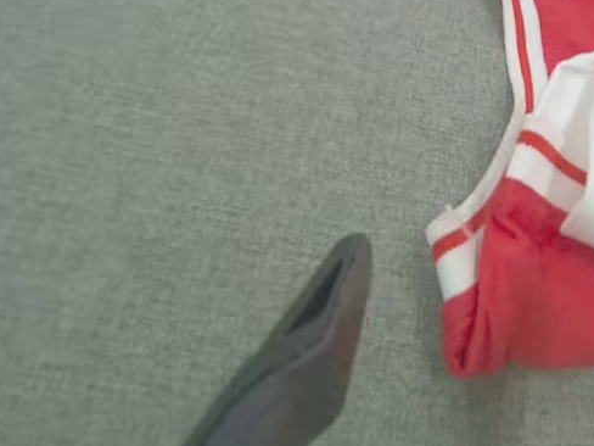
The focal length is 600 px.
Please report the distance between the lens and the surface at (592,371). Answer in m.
0.132 m
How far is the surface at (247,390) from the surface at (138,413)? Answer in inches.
2.2 in
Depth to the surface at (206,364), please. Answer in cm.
13.4 cm
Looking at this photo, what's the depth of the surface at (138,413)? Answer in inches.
5.1 in
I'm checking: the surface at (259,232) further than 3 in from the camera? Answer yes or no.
yes
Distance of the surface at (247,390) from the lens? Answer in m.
0.080 m
